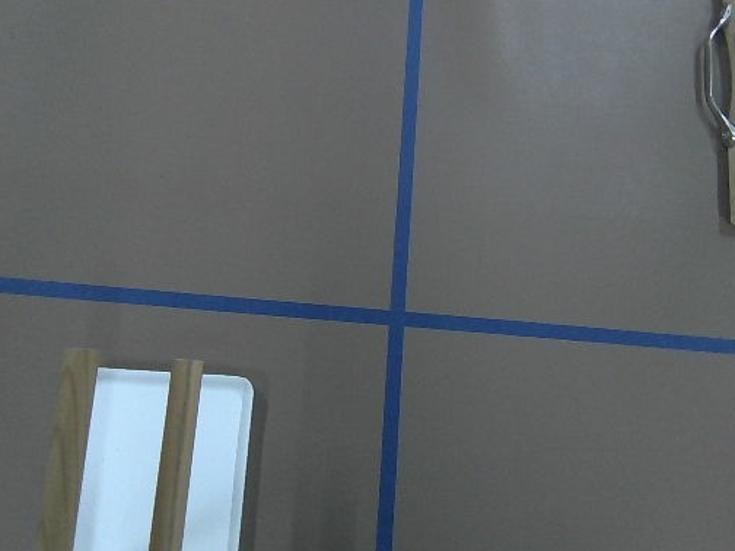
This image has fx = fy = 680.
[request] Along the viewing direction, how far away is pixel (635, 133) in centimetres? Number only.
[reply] 49.5
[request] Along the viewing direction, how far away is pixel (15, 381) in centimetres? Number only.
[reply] 41.6
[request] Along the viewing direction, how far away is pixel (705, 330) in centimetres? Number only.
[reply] 46.9
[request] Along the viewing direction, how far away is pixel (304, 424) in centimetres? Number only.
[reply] 42.8
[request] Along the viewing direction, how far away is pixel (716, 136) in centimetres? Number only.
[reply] 50.1
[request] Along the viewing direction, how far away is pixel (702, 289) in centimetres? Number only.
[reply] 47.4
